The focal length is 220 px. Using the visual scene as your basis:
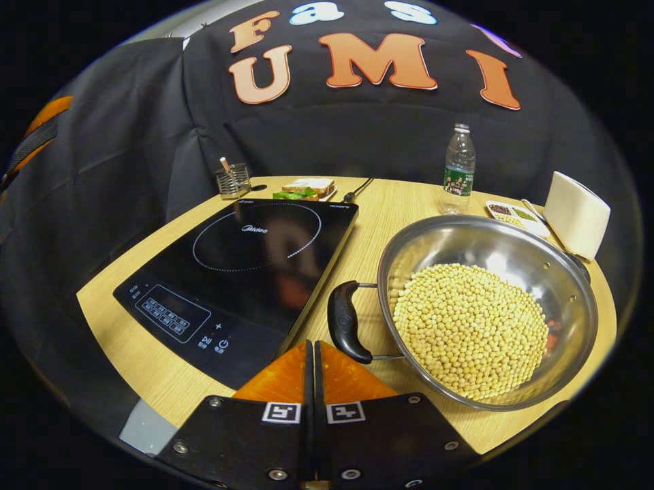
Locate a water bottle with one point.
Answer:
(458,166)

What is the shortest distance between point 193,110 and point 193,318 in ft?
3.49

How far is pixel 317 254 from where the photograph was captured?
252 millimetres

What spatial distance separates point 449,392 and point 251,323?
16.5cm

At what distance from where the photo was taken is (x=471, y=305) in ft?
0.68

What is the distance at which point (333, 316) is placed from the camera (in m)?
0.15

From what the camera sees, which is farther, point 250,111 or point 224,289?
point 250,111

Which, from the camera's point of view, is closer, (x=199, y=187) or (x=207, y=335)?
(x=207, y=335)

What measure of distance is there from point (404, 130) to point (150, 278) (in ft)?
2.51

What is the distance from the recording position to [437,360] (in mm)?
159

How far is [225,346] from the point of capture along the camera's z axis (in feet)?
0.48

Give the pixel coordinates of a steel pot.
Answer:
[562,271]

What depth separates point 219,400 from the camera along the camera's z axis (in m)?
0.06

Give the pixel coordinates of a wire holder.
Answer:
(231,180)

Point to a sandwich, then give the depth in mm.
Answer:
(310, 185), 482 mm

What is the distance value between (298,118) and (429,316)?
2.565 feet

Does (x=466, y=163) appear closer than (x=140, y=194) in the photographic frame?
Yes

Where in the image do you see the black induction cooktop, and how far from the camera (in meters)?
[242, 263], 0.241 meters

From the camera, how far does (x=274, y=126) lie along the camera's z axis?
700 millimetres

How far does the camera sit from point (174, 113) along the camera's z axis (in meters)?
0.61

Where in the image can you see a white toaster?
[575, 214]

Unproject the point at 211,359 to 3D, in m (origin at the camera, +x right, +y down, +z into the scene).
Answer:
(-0.091, 0.104, 0.133)

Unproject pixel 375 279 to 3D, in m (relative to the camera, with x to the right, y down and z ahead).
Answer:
(0.065, 0.051, 0.280)
